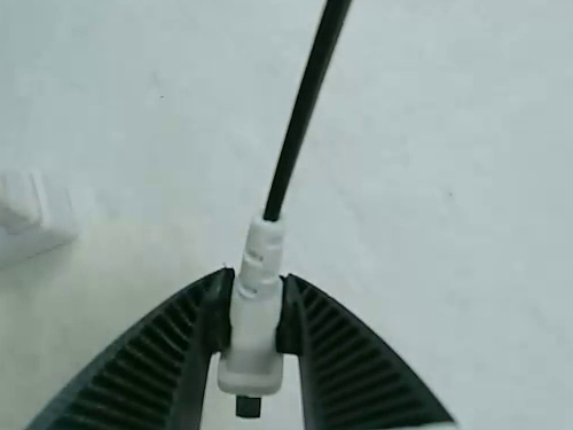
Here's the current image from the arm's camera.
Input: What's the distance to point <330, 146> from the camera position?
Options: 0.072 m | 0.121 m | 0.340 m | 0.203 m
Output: 0.203 m
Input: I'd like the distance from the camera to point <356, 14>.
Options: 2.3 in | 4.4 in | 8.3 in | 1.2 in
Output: 8.3 in
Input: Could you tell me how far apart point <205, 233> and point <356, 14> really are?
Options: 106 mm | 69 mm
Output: 106 mm
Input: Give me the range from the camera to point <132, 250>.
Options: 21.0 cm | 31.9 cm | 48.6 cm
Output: 21.0 cm
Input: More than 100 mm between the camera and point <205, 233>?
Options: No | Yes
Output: Yes
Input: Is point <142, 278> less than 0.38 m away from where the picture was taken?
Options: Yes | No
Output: Yes
